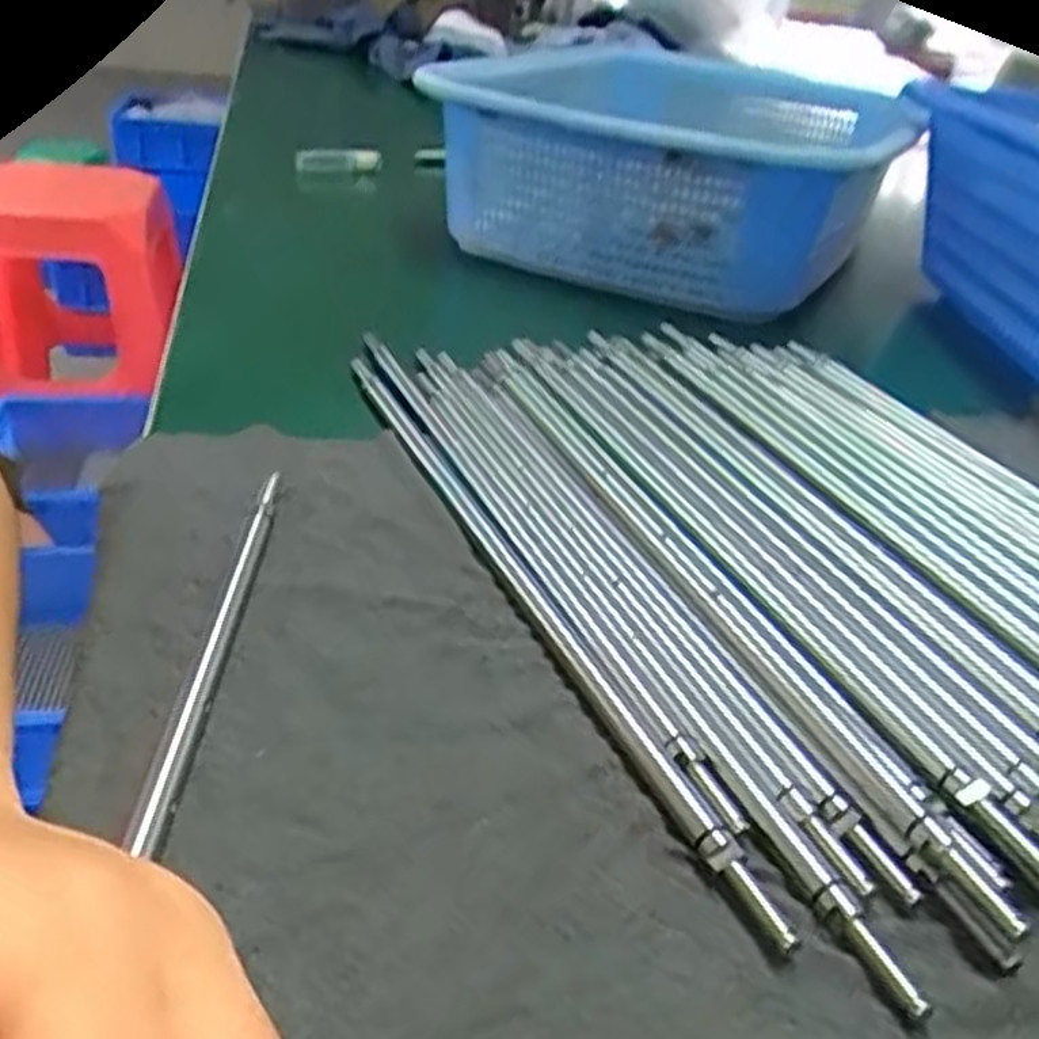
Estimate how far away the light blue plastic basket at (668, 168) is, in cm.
58.6
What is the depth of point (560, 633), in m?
0.281
